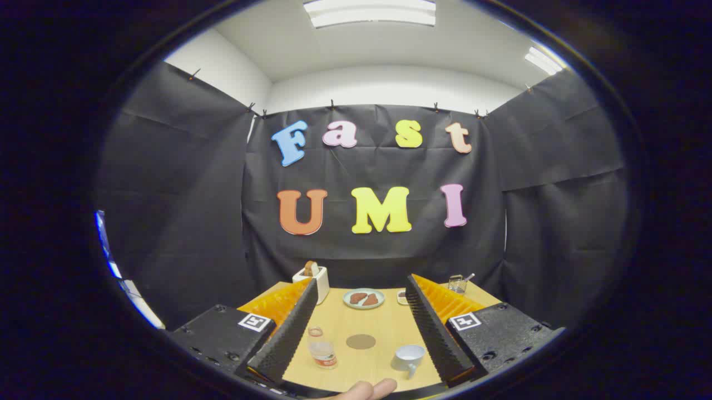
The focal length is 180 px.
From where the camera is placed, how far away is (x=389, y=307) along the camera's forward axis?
26.19 inches

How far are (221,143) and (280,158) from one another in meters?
0.450

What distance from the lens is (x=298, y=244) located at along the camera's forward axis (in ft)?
3.339

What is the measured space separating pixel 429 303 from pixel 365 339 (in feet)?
1.833

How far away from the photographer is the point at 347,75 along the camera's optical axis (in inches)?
48.01

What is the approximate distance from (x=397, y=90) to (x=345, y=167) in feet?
2.986

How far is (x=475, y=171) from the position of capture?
3.475ft

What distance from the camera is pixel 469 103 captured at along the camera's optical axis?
1.160m

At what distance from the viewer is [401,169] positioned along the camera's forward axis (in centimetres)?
108.5

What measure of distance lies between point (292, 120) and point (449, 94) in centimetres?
135.3

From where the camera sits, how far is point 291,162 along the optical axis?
1104 mm

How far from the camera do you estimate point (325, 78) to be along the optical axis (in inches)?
48.13

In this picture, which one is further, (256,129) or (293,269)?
(256,129)

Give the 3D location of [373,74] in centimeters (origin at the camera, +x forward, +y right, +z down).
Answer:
(121.4, 11.1, -136.7)

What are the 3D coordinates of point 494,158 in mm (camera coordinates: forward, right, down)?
(1071, 1022, -430)

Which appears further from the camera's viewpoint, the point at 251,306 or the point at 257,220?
the point at 257,220

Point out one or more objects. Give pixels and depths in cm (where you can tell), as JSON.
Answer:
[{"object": "white toaster", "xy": [322, 284], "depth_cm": 77.7}, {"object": "pale plate", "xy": [364, 299], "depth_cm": 71.9}, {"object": "wooden table", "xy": [384, 323], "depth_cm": 54.9}, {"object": "glass container", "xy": [458, 283]}, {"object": "small dish", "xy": [401, 297]}, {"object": "small clear plastic bottle", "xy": [322, 348]}]
